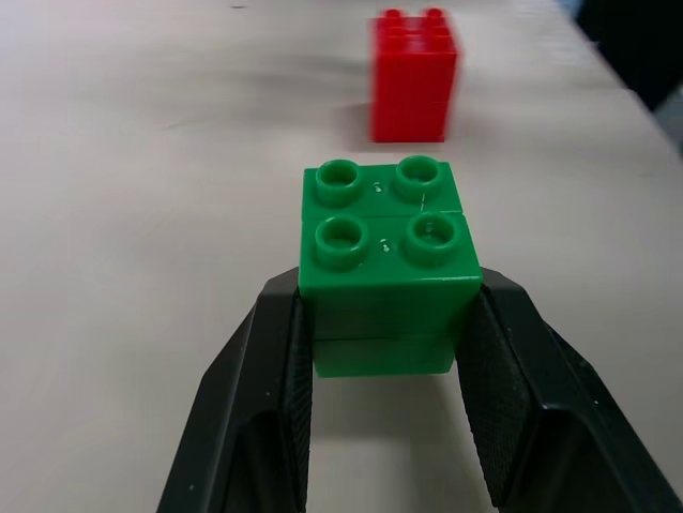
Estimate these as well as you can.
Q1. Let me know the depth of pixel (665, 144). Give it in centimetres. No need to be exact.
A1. 17 cm

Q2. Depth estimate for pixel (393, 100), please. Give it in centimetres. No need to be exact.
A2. 16 cm

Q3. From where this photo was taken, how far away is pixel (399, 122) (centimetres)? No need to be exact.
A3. 16 cm

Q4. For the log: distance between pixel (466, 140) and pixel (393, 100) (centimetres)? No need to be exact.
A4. 3 cm

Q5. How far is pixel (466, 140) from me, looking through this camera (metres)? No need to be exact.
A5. 0.17 m

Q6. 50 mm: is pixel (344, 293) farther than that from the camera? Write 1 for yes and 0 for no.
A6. 1

